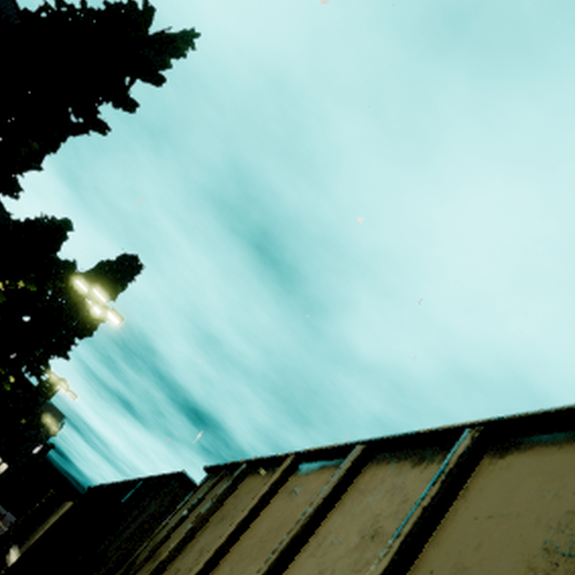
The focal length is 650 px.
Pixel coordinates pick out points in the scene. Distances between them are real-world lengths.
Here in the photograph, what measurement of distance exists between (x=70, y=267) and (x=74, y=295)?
9940 mm

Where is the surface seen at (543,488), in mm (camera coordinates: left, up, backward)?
(-961, -756, -2377)

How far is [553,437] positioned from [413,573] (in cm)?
79

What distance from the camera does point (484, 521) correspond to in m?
2.50

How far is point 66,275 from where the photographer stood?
35.3 meters

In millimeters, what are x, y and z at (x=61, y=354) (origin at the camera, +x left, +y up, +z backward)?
(17745, -5444, -52651)

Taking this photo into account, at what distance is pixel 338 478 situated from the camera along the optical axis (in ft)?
12.7

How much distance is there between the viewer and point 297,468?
4.98 metres

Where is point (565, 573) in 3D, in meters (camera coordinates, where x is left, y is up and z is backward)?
(-0.86, -0.88, -1.94)

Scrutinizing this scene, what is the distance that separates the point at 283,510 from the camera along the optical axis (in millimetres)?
4435

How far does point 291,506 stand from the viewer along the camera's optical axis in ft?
14.3

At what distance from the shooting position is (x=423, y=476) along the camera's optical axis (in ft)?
10.6

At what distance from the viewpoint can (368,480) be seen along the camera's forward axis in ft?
12.2

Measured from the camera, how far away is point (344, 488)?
3.85 m
